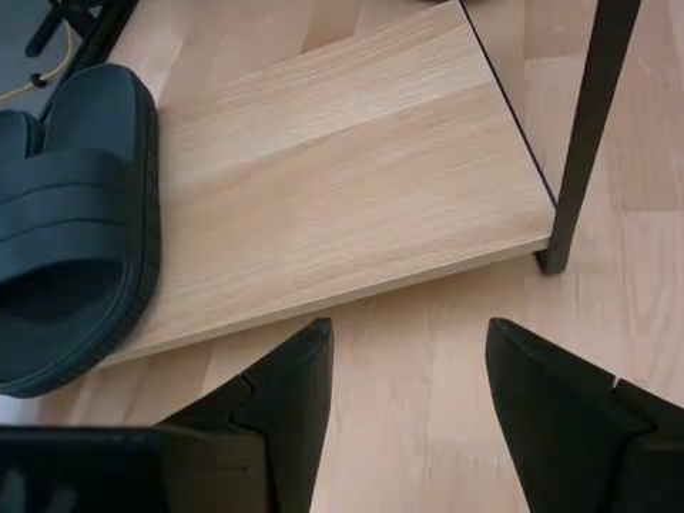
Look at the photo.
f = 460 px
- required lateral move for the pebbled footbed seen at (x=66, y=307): Left.
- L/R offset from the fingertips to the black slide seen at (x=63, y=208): 169 millimeters left.
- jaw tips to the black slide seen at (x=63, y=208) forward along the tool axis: 144 millimeters.
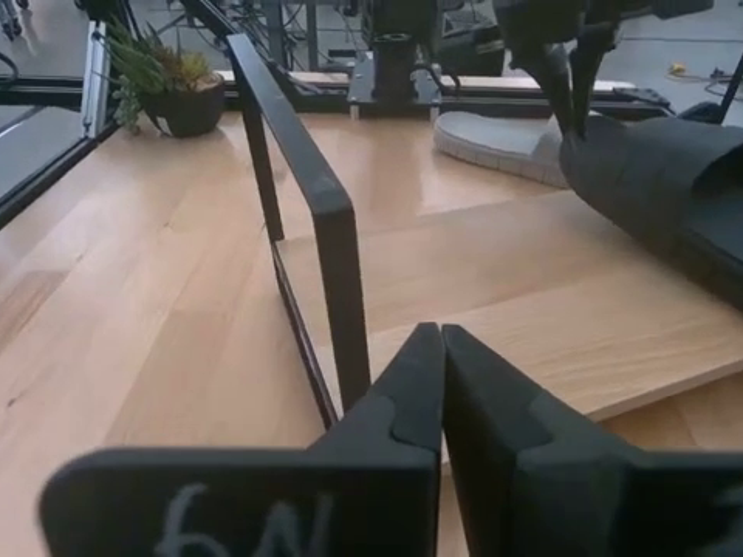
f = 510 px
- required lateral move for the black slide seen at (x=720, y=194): Right.
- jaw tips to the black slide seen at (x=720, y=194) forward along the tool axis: 228 millimeters.
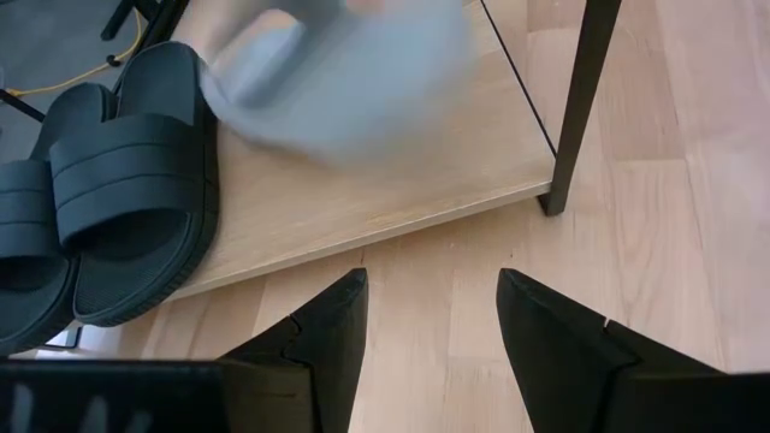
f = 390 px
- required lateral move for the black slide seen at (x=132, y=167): Left.
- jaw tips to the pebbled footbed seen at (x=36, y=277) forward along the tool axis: 131 millimeters.
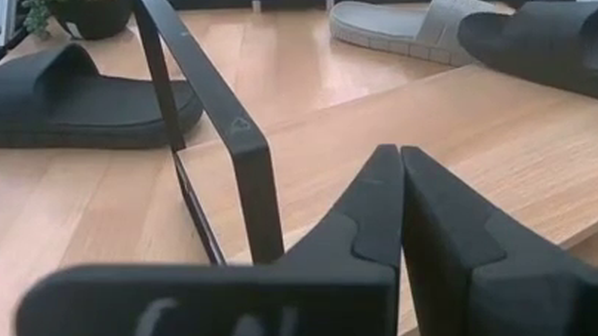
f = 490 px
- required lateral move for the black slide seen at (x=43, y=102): Left.
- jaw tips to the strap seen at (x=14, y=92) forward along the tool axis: 283 millimeters.
